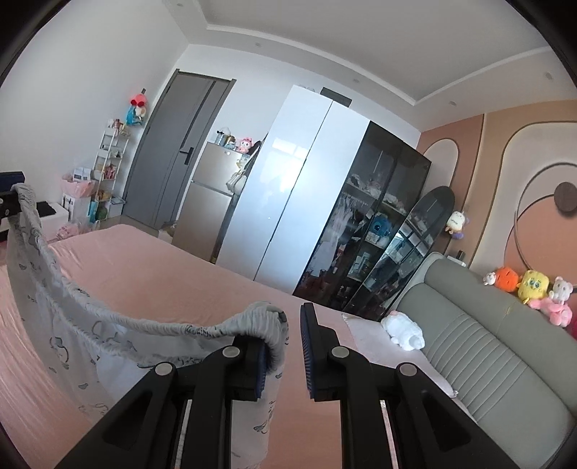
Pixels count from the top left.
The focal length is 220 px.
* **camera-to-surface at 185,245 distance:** 6.3 ft
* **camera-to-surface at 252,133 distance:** 6.8 ft
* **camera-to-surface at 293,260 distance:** 6.3 ft
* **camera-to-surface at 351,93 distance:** 6.7 ft
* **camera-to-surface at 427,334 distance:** 2.9 ft
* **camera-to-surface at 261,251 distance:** 6.1 ft
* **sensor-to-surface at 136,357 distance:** 0.4 ft
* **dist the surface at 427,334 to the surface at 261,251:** 4.6 ft
